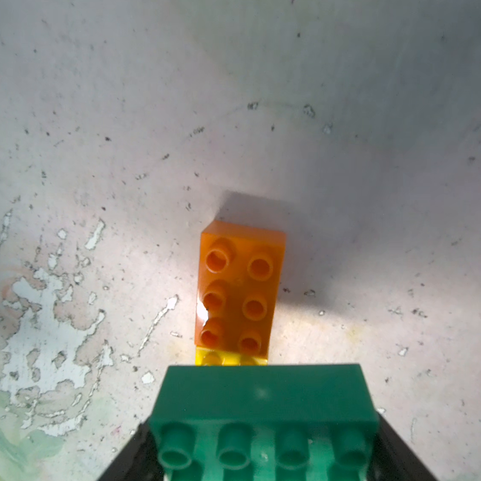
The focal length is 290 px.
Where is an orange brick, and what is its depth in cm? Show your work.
Position in the image: (240, 252)
Opposite edges: (197, 283), (277, 296)
Size in pixels = √((277 - 197)² + (296 - 283)²) = 81 px
Physical size ≈ 3.2 cm
Distance from the camera = focal length × physical size / size in pixels = 290 × 3.2 / 81 = 11.5 cm
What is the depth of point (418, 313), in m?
0.133
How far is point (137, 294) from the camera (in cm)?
14.6
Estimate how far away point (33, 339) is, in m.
0.163
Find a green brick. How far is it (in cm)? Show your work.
Position in the image: (246, 425)
Opposite edges: (151, 431), (375, 431)
Size in pixels = 375 - 151 = 224 px
Physical size ≈ 5.9 cm
Distance from the camera = focal length × physical size / size in pixels = 290 × 5.9 / 224 = 7.6 cm
